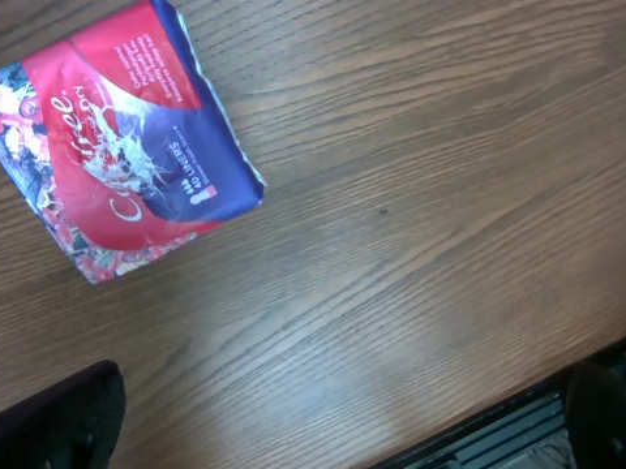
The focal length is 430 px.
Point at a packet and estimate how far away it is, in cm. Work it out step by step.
Position in the image: (99, 121)
Edges: (61, 41), (165, 252)
Apparent size = √((165 - 61)² + (252 - 41)²) = 235 px
Physical size ≈ 12.5 cm
Distance from the camera = focal length · physical size / apparent size = 430 · 12.5 / 235 = 22.9 cm
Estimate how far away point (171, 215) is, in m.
0.25
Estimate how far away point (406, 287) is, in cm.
37.6
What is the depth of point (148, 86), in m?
0.23
